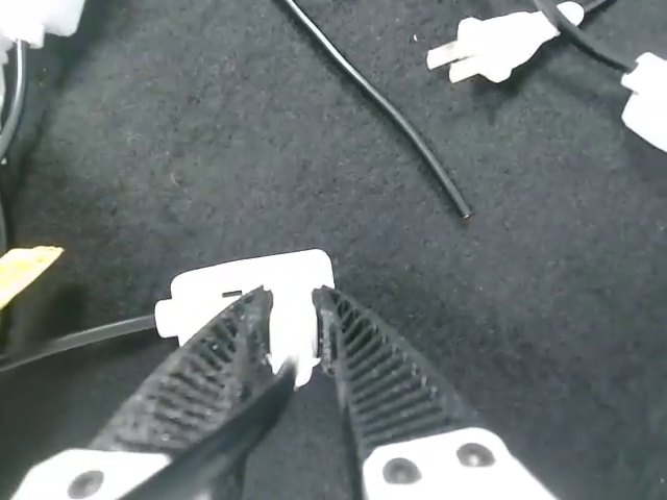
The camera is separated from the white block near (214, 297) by 13.8 cm.
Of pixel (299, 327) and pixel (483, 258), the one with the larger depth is pixel (483, 258).
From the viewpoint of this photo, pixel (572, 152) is 15.3 cm away.
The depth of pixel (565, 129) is 15.2 cm.
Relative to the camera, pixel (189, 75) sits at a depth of 15.2 cm.
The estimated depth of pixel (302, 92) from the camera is 15.2 cm.
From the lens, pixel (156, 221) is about 15.3 cm away.
